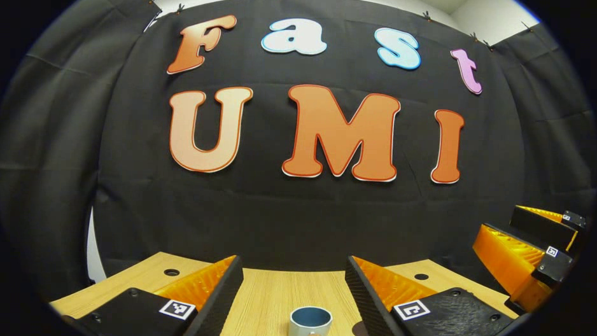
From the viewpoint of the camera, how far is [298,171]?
0.558 m

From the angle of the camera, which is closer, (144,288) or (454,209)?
(144,288)

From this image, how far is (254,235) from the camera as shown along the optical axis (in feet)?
1.886

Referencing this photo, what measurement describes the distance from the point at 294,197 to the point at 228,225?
0.227 m

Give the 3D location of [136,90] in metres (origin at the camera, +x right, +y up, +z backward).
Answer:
(-0.596, 0.326, -0.522)

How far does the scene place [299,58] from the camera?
0.531 metres

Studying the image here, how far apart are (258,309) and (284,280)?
0.166 m

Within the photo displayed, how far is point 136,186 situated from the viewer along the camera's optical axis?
55.5 cm

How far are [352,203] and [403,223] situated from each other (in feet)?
0.687

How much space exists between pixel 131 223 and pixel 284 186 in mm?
637

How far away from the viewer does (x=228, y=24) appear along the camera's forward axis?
20.07 inches

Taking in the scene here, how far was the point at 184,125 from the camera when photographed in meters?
0.540

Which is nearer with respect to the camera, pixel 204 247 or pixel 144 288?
pixel 144 288

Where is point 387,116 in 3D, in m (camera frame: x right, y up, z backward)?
(0.266, 0.173, -0.548)

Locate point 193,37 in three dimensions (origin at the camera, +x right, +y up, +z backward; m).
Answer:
(-0.373, 0.533, -0.511)

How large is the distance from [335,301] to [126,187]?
2.696 ft

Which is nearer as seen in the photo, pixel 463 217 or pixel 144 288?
pixel 144 288

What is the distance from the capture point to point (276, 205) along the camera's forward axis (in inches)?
22.29

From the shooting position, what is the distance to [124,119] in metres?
0.531

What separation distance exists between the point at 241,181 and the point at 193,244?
31.6cm

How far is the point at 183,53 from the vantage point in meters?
0.517
